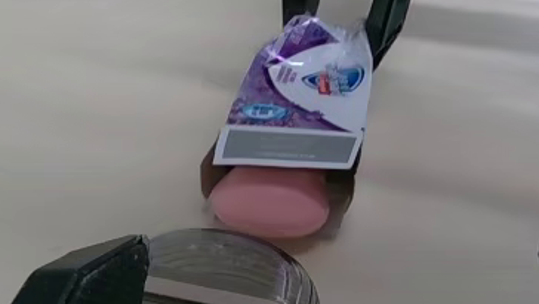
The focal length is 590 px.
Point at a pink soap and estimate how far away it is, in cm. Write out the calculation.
Location: (277, 203)
Edges: (210, 199), (327, 205)
Size in the image = √((327 - 210)² + (205 - 199)²) = 117 px
Physical size ≈ 4.9 cm
Depth = focal length · physical size / size in the image = 590 · 4.9 / 117 = 24.7 cm
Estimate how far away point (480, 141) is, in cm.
32.8
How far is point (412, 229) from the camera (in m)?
0.272
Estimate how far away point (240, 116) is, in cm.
26.4
